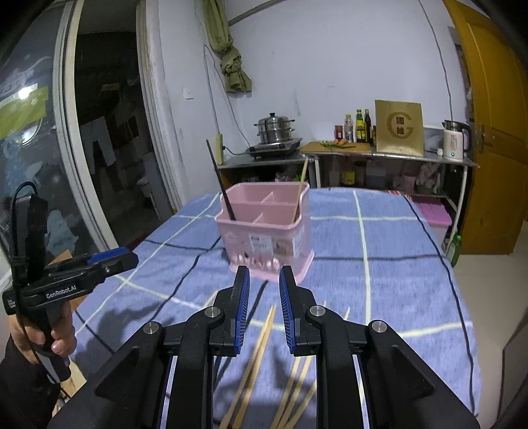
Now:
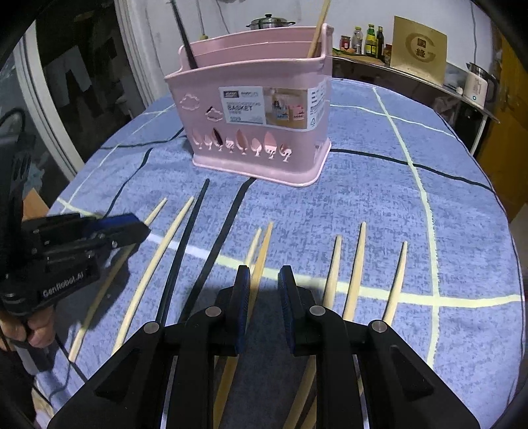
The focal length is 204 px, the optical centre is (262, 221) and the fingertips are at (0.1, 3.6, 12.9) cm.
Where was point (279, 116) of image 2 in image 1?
[279, 251]
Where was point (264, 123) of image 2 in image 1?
[272, 254]
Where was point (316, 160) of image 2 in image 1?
[304, 265]
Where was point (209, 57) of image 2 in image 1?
[240, 207]
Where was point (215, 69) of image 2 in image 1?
[247, 226]
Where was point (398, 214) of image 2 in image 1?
[346, 294]
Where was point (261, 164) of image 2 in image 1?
[271, 273]
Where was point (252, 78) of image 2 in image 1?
[266, 233]
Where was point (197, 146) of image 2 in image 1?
[234, 260]
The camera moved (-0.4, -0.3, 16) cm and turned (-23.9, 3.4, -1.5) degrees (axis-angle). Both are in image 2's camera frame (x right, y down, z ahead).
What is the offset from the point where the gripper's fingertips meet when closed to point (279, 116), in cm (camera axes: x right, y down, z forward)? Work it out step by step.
Match in image 1: (279, 251)
Lens distortion: too large to triangulate
Depth ~ 13.5 cm
Right of the camera ~ 1.2 cm
Down from the camera ~ -7.7 cm
From the fingertips = (right, down, depth) - fingertips = (1.2, -7.7, 13.5) - (0.1, 3.6, 12.9) = (1.1, -11.3, 0.6) cm
Between the fingers? no
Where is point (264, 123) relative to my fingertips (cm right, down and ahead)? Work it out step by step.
Match in image 1: (272, 254)
Lens distortion: too large to triangulate
Depth ~ 14.6 cm
Right of the camera ~ 0.2 cm
Down from the camera ~ -7.7 cm
From the fingertips = (right, down, depth) - fingertips = (0.2, -7.7, 14.6) - (0.1, 3.6, 12.9) = (0.1, -11.3, 1.7) cm
Between the fingers? no
